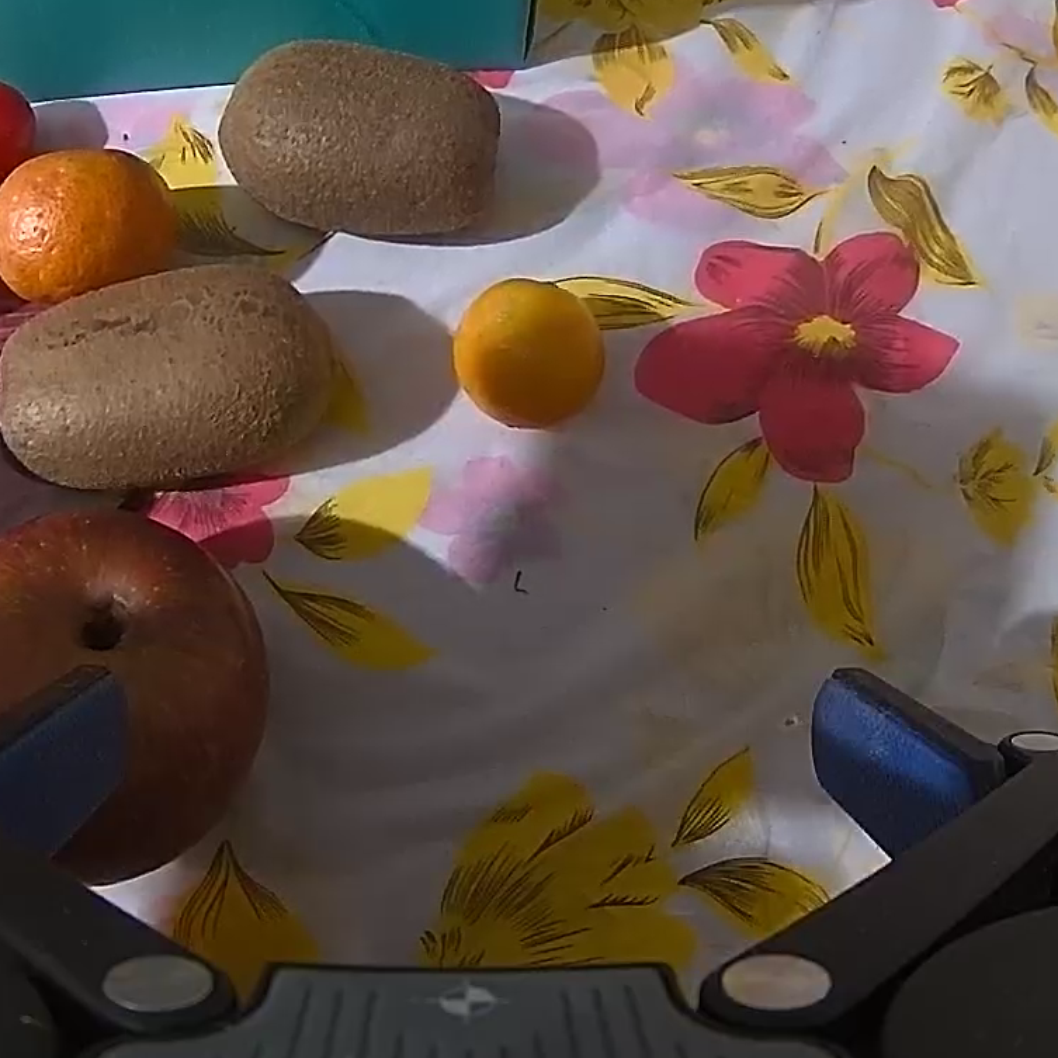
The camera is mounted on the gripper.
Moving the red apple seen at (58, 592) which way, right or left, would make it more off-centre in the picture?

Left

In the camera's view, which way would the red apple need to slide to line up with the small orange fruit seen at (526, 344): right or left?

Right

